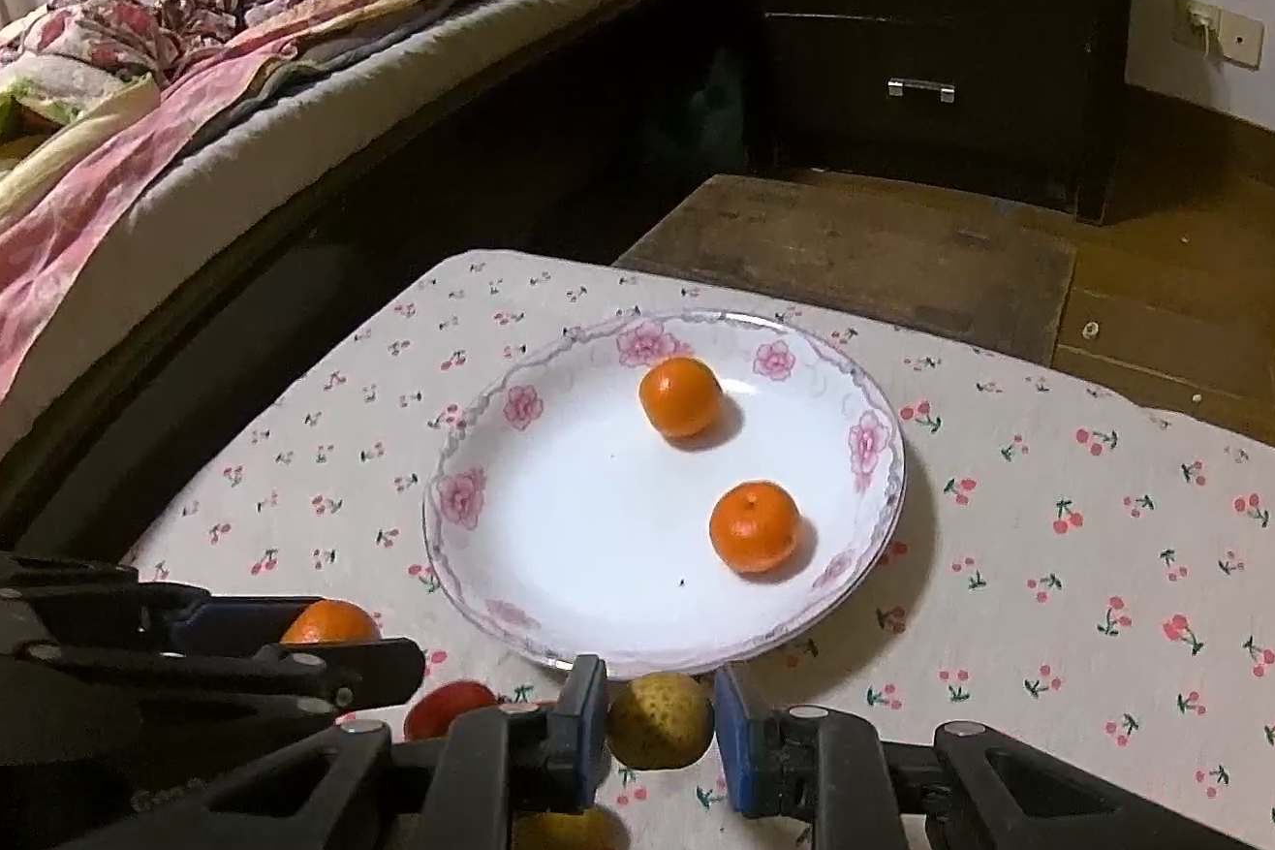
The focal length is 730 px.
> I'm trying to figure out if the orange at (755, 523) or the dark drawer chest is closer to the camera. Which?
The orange is the nearer one.
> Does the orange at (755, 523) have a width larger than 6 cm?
no
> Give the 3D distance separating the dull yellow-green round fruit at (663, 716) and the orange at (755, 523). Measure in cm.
Around 12.9 cm.
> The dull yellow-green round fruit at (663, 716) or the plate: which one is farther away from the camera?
The farther one is the plate.
